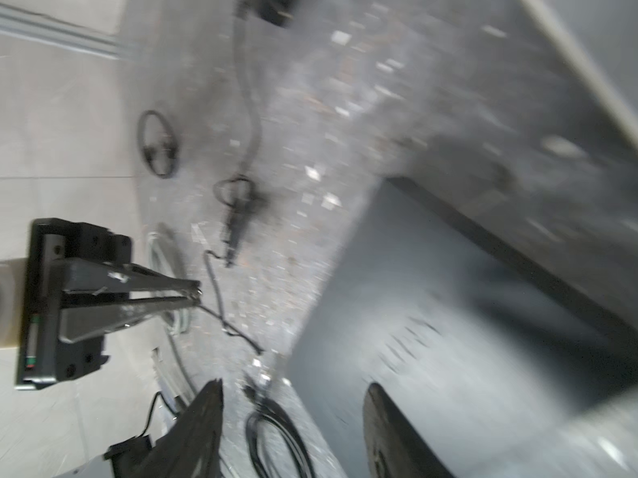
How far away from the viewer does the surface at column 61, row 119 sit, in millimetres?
about 555 millimetres

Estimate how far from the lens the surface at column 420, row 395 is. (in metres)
about 0.133 metres

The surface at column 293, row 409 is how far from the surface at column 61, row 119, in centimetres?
about 74.6 centimetres

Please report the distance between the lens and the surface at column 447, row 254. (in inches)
about 4.5 inches

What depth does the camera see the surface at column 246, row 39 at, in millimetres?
about 223 millimetres

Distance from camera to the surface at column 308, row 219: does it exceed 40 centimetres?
no

